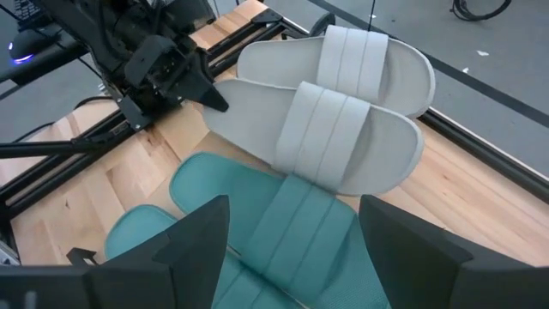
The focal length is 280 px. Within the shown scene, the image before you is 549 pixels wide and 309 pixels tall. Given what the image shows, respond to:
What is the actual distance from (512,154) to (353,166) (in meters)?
1.45

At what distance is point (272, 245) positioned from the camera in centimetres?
24.9

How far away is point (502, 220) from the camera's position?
41.7 cm

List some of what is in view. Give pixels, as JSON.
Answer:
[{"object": "teal slides", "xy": [256, 224]}]

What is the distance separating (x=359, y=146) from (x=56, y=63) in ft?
2.74

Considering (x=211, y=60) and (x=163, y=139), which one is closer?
(x=163, y=139)

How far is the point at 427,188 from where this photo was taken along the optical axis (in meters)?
0.46

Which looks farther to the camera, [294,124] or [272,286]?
[294,124]

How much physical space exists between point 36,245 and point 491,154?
0.82 m

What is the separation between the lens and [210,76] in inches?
14.60

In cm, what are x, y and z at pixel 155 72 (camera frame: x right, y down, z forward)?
(-12.5, -8.9, 29.6)

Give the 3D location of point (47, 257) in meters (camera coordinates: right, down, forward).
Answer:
(-0.409, 0.185, 0.501)

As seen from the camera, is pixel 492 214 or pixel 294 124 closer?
pixel 294 124

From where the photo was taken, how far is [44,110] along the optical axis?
77.44 inches

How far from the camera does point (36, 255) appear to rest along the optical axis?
50.7 cm

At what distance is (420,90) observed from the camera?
11.95 inches

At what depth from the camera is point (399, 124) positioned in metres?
0.28

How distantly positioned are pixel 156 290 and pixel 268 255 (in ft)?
0.68
